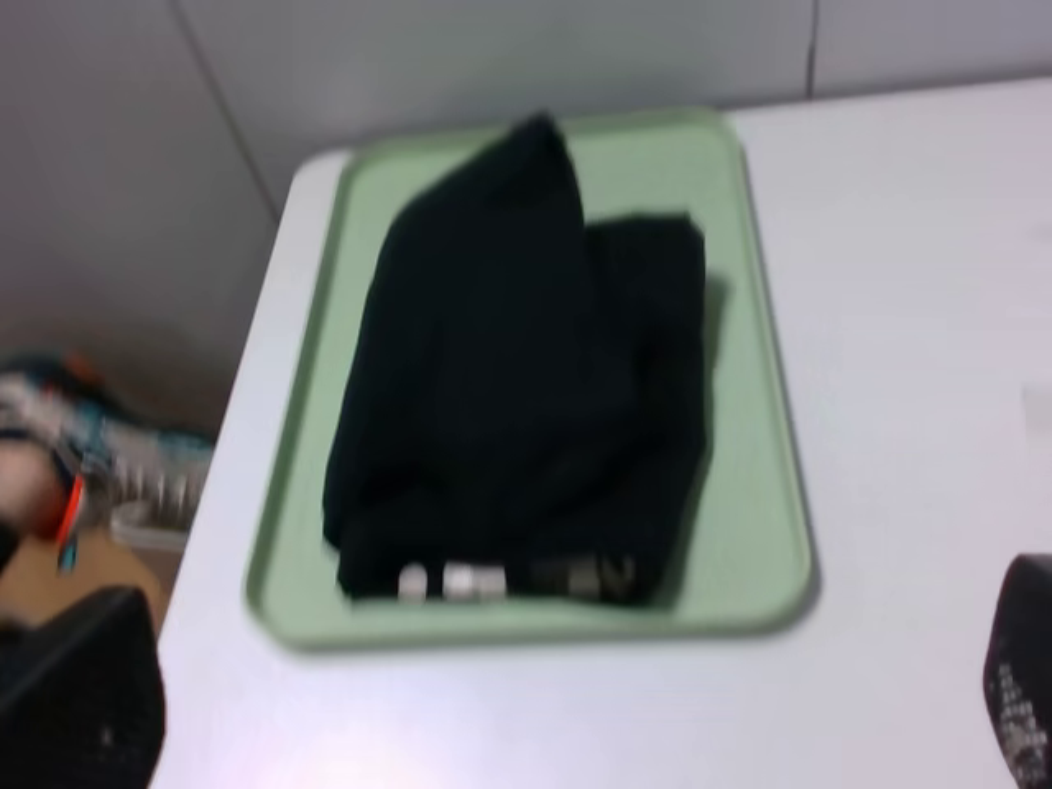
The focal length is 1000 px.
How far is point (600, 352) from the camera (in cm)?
46.1
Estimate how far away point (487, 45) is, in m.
0.646
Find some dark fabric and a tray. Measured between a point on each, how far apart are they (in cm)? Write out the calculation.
Dark fabric: at (520, 431), depth ≈ 43.7 cm
Tray: at (743, 571), depth ≈ 43.1 cm
Gap across the image ≈ 11.3 cm
Depth gap = 43.7 − 43.1 = 0.6 cm
Total distance = √(gap across the image² + depth gap²) = √(11.3² + 0.6²) = 11.3 cm
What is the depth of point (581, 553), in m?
0.414
